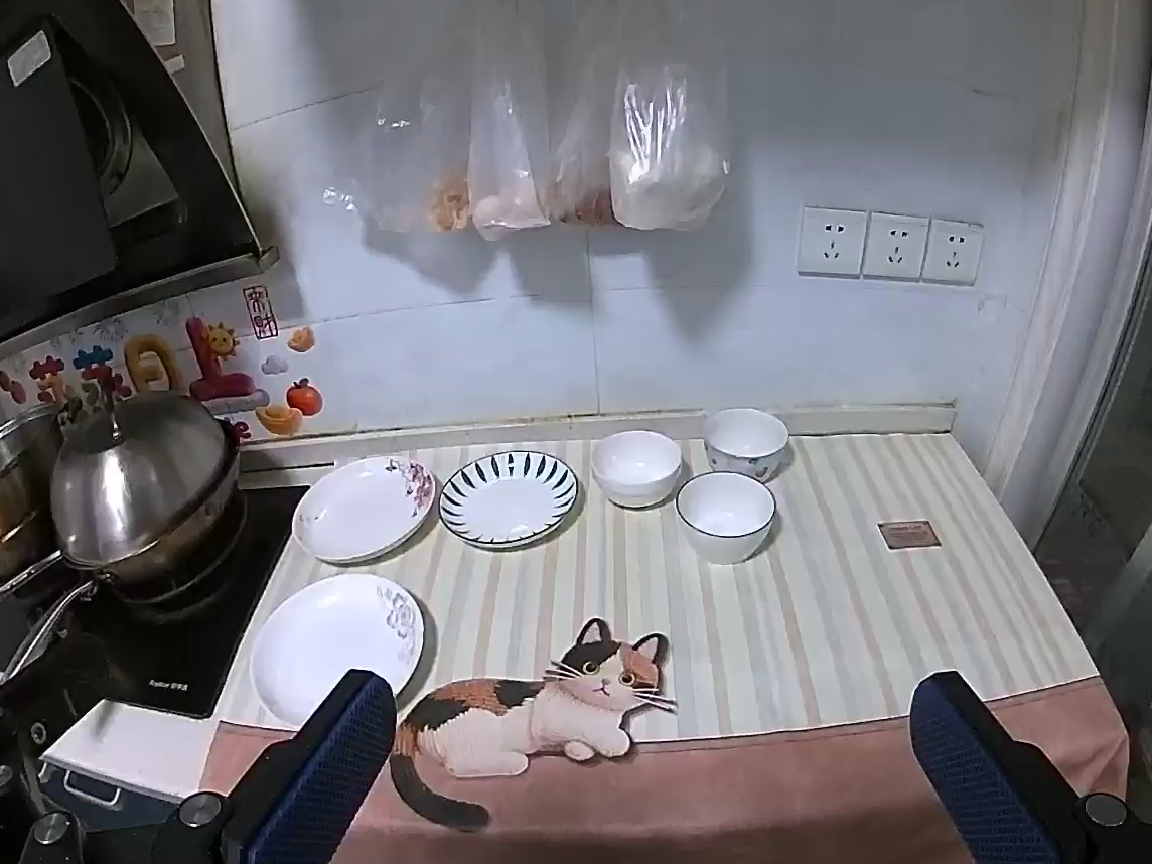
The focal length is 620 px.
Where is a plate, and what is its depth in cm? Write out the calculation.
Position in the image: (514, 496)
Endpoints: (440, 499), (575, 499)
Apparent size = 575 - 440 = 135 px
Real size ~ 17.6 cm
Depth = focal length * real size / apparent size = 620 * 17.6 / 135 = 80.8 cm
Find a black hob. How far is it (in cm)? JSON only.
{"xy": [166, 665], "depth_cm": 54.8}
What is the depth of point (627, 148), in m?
0.505
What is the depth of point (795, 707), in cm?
54.7
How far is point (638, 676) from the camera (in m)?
0.579
